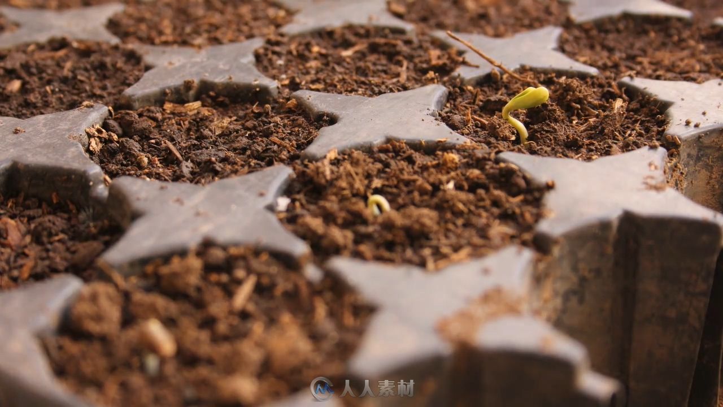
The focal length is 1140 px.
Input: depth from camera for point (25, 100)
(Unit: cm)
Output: The range from the camera to point (25, 100) is 25.7 cm.
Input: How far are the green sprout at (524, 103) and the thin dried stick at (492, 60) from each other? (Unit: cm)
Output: The green sprout at (524, 103) and the thin dried stick at (492, 60) are 2.8 cm apart.
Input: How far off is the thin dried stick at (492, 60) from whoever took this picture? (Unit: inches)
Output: The thin dried stick at (492, 60) has a depth from the camera of 10.0 in.
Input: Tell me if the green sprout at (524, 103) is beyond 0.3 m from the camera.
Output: No
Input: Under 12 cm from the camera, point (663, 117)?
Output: No
